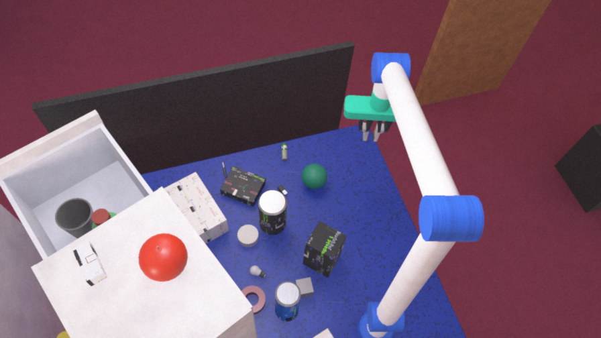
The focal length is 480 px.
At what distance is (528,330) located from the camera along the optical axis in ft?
5.970

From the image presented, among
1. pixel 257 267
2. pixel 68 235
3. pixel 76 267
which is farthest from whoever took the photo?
pixel 257 267

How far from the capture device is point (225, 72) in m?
1.298

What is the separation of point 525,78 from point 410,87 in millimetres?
1926

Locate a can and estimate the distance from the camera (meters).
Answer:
[272, 212], 1.088 meters

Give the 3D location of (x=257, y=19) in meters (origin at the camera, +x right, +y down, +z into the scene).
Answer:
(-0.235, -0.814, 2.611)

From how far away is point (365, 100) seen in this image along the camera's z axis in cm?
104.7

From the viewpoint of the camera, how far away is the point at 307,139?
134.1cm

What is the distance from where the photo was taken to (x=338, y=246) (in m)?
1.047

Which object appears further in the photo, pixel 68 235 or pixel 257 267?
pixel 257 267

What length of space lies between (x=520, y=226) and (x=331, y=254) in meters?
1.331

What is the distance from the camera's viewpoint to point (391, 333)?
1.048 m

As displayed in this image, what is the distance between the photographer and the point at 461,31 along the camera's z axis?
1953 mm

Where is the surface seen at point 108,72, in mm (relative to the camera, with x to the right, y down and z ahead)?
(-948, -475, 2372)

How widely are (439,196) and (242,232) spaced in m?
0.652

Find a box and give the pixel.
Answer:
(323,249)

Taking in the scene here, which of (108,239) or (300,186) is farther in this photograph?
(300,186)

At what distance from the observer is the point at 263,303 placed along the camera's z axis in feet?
3.559

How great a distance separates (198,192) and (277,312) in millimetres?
345
